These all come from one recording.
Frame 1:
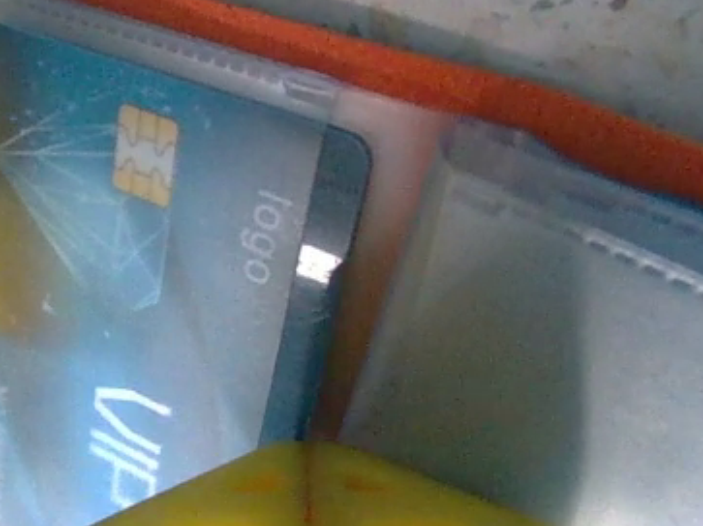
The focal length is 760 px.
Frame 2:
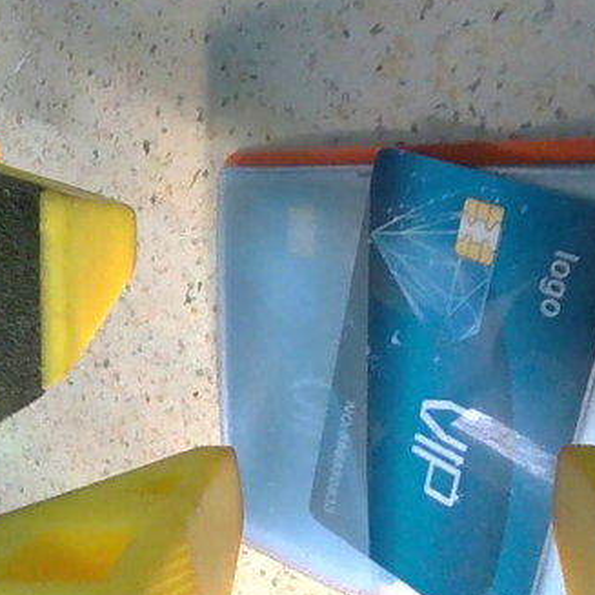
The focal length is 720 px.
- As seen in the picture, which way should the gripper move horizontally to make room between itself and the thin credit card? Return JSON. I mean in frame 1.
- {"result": "right"}
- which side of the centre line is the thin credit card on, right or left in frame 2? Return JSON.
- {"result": "right"}
